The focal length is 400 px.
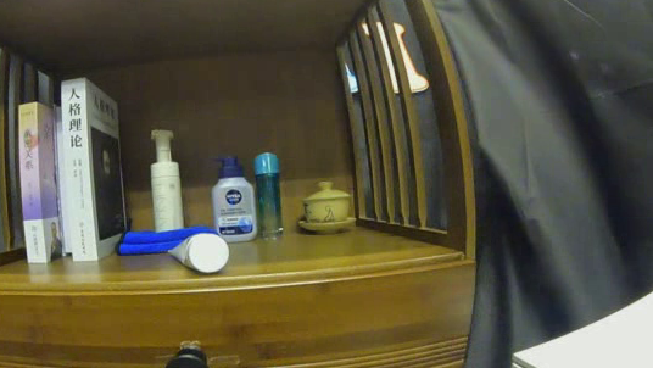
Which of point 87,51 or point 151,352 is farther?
point 87,51

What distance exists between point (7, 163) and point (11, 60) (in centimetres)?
19.8

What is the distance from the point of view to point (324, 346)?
1.090ft

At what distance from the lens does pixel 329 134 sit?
2.518 ft

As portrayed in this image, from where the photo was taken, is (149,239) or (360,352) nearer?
(360,352)

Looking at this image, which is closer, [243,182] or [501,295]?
[243,182]

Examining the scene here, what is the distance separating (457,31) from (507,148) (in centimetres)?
41.3

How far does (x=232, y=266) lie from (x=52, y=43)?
46.6 centimetres

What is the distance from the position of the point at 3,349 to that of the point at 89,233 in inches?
8.43

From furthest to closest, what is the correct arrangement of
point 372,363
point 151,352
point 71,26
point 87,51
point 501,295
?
point 501,295, point 87,51, point 71,26, point 372,363, point 151,352

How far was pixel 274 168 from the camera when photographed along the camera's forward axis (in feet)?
2.17

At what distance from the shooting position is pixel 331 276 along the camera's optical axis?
34.7 centimetres

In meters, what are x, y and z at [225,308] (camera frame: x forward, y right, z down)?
(0.311, -0.080, 0.120)

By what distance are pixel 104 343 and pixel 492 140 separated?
3.583 feet

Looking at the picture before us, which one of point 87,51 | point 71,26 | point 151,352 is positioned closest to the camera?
point 151,352

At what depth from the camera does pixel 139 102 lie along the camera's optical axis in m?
0.69

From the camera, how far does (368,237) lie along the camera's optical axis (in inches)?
21.83

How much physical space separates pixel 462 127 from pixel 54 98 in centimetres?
64.6

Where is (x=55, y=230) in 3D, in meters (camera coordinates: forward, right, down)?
(0.446, -0.362, 0.069)

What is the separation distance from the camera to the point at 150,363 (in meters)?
0.29

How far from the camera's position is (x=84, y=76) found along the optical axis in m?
0.63

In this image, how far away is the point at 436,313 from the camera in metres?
0.36

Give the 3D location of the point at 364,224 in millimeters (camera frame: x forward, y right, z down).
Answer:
(657, 65, 74)
